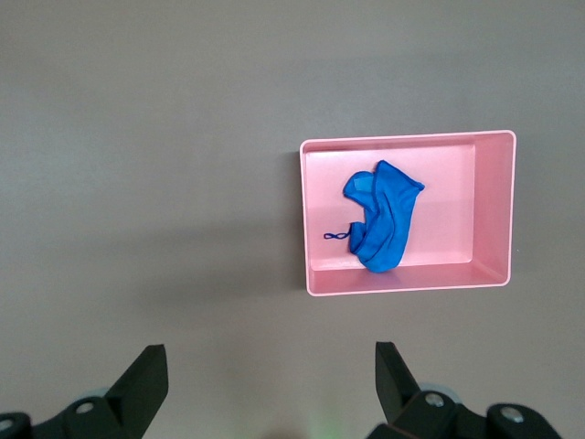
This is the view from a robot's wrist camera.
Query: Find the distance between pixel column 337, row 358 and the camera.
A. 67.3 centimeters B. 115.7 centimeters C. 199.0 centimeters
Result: A.
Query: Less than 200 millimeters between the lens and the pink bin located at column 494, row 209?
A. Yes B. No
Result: B.
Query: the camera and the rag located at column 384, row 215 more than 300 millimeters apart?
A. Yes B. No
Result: A.
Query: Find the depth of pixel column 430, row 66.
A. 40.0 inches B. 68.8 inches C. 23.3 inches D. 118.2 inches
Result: C.
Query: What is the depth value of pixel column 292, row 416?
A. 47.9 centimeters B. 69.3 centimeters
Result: B.
